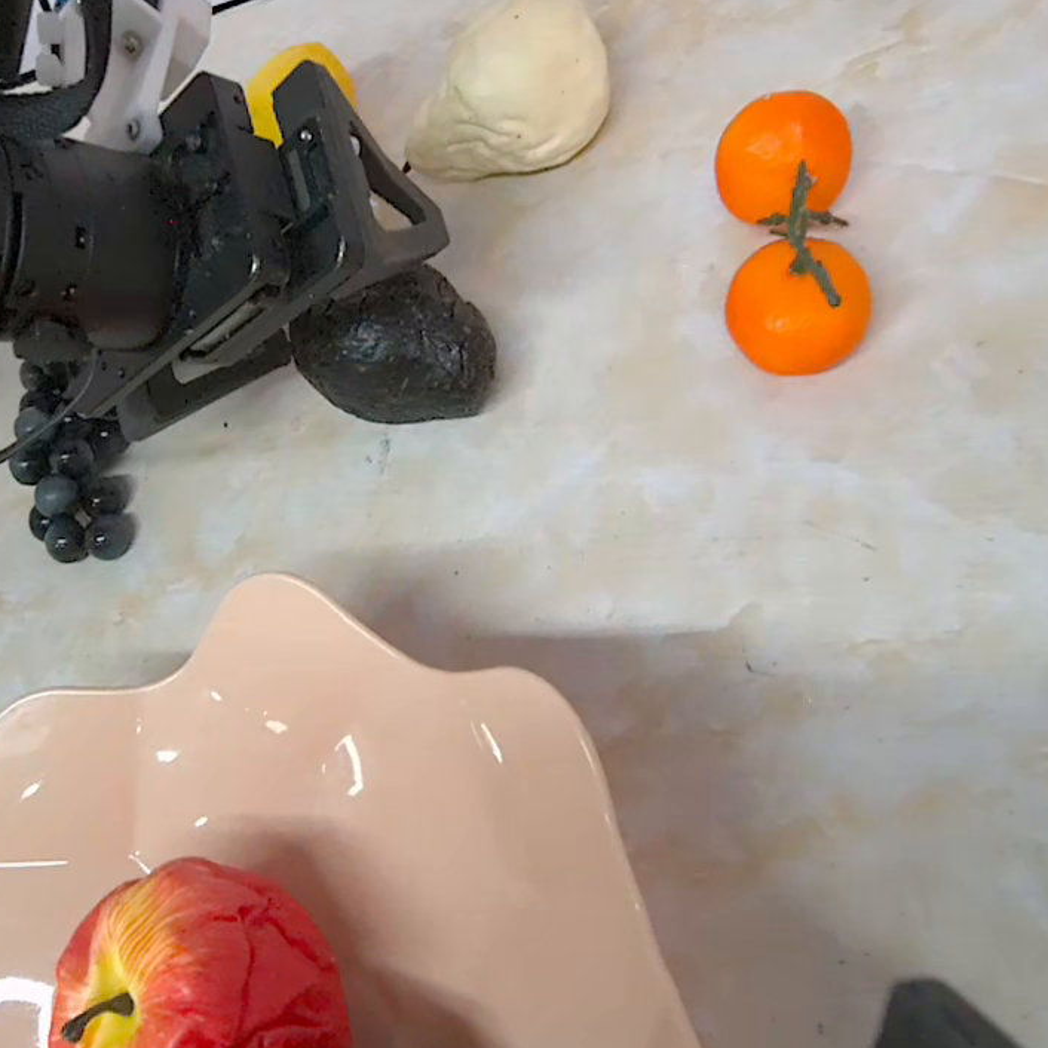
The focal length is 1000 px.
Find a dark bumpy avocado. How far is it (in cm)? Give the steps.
Location: (389, 348)
Endpoints: (322, 393), (484, 321)
Size in the image = sqrt((484 - 322)^2 + (393 - 321)^2) = 177 px
Real size ≈ 6.4 cm
Depth = focal length * real size / size in the image = 1000 * 6.4 / 177 = 36.2 cm
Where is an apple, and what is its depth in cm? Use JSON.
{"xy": [201, 990], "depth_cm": 22.8}
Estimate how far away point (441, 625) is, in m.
0.338
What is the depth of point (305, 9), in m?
0.612
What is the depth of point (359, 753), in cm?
28.4
